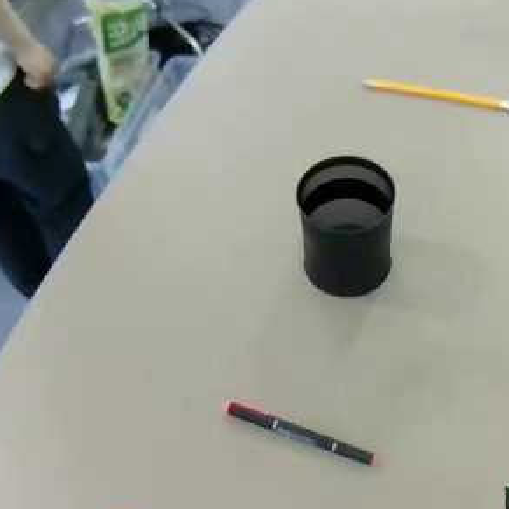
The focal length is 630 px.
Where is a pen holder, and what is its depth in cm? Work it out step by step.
Position in the image: (345, 196)
Edge pixels: (345, 156), (345, 296)
Size in the image = 296 - 156 = 140 px
True size ≈ 12.6 cm
Depth = focal length · true size / size in the image = 630 · 12.6 / 140 = 56.7 cm
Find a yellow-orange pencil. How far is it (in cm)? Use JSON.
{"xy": [373, 83], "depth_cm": 70.9}
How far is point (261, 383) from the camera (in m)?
0.55
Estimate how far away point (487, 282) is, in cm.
58.1
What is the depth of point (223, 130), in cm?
69.0
